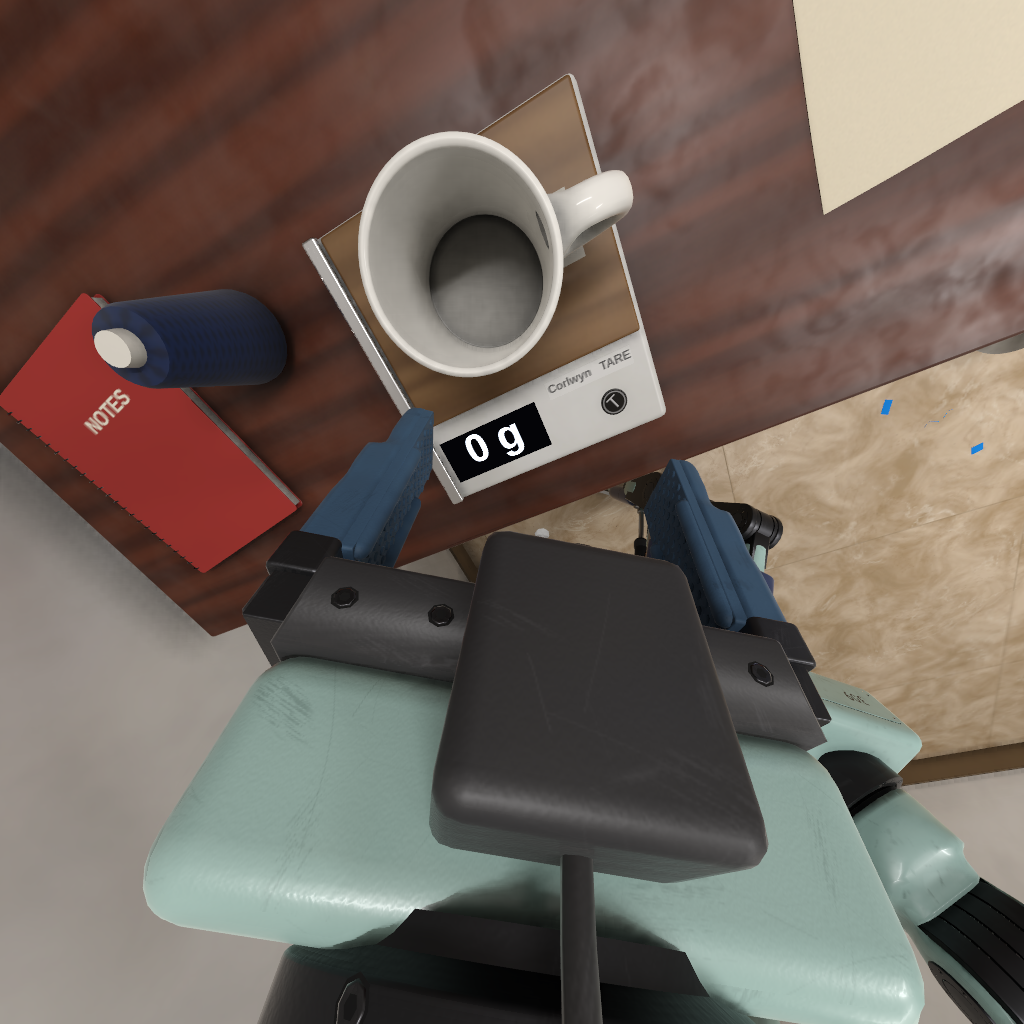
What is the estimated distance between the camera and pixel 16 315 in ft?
0.969

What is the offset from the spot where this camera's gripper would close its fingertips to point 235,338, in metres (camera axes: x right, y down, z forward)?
(-0.192, -0.091, 0.084)

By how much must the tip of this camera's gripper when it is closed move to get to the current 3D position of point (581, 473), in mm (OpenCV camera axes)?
(48, -14, 175)

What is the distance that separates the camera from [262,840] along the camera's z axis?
4.3 centimetres

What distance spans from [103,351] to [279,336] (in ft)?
0.331

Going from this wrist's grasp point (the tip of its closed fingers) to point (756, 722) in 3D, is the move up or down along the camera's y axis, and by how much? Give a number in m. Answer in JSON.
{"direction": "down", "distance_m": 0.056}

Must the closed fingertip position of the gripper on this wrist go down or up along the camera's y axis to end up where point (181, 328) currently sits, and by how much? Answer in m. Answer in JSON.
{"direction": "up", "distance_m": 0.083}

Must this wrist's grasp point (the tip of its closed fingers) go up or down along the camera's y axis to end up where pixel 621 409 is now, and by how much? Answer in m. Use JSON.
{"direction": "up", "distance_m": 0.052}

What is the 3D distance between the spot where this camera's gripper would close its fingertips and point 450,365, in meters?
0.060

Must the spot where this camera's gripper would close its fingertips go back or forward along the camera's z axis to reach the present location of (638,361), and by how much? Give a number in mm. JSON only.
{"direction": "forward", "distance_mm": 93}

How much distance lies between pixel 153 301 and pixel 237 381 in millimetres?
59

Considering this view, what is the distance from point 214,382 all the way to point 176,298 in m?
0.048

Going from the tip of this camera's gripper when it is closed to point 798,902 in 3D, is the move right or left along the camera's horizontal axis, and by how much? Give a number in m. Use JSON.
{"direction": "right", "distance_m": 0.021}

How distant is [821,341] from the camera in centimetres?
27.4

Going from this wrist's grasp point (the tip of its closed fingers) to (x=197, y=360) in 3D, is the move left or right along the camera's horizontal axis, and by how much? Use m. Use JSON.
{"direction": "left", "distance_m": 0.199}

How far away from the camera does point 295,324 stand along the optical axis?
0.287m

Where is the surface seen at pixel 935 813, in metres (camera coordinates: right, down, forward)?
(1.813, 1.291, 1.597)

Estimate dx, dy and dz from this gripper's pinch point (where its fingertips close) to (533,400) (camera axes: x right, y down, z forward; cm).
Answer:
(0.1, -5.9, 10.8)

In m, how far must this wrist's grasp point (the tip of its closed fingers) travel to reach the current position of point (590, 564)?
0.106

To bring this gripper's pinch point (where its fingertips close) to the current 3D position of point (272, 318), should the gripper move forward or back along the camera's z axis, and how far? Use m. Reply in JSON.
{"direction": "forward", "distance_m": 0.115}
